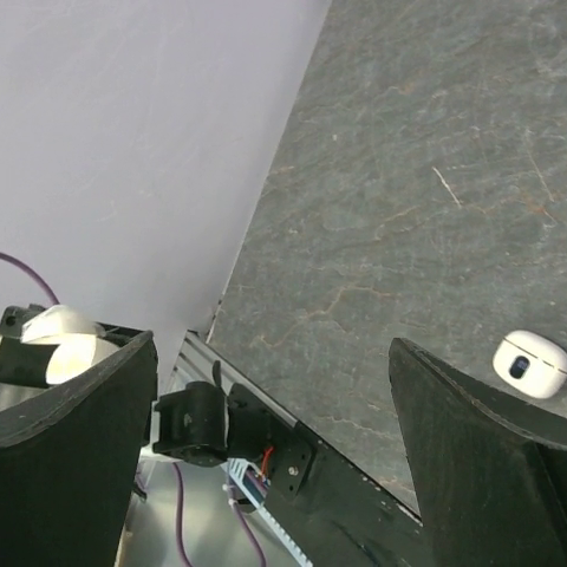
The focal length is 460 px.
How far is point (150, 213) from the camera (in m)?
0.781
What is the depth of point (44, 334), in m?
0.240
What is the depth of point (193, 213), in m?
0.822
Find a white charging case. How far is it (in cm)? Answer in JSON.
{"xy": [530, 363], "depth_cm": 35.4}
